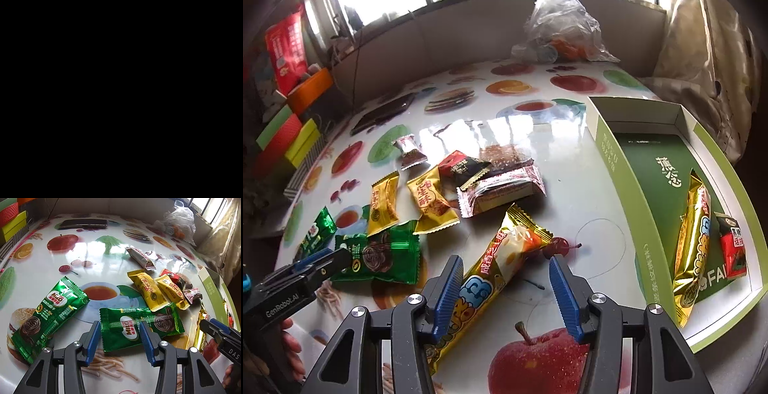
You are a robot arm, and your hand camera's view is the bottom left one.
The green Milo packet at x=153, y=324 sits 129 millimeters from the camera.
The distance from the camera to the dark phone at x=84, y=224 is 259 millimeters.
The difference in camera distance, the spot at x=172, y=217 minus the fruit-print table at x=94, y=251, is 134 millimeters.
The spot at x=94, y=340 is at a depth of 88 millimeters.
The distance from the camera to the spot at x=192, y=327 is 157 millimeters.
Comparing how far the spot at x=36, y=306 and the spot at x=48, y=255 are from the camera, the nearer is the spot at x=36, y=306.
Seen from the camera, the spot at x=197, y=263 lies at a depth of 322 millimeters.
